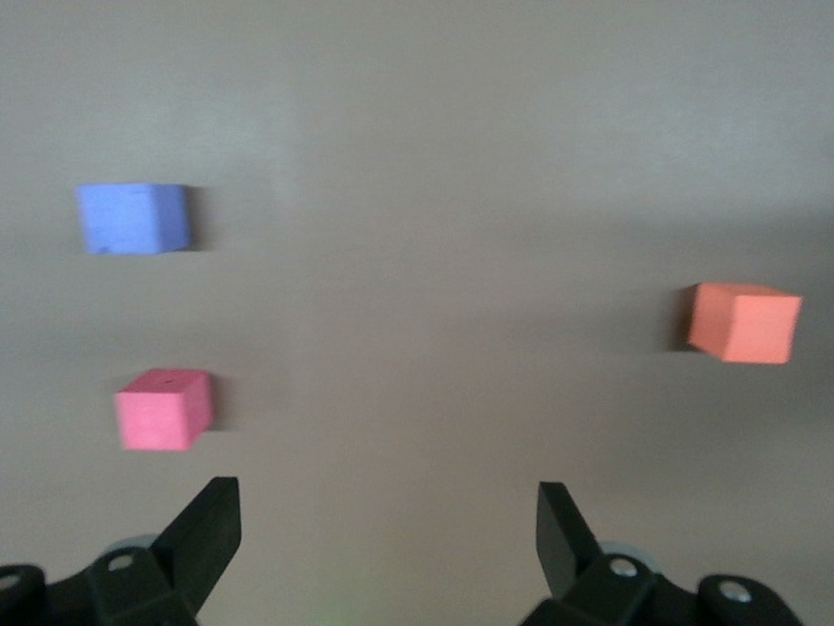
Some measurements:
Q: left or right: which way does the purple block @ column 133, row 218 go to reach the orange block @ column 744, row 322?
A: right
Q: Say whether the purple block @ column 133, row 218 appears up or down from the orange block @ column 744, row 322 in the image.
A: up
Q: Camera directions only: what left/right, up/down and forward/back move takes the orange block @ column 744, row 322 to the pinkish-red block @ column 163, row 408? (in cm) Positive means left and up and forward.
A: 52.9, -8.0, 2.0
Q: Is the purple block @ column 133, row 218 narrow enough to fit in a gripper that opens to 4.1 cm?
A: no
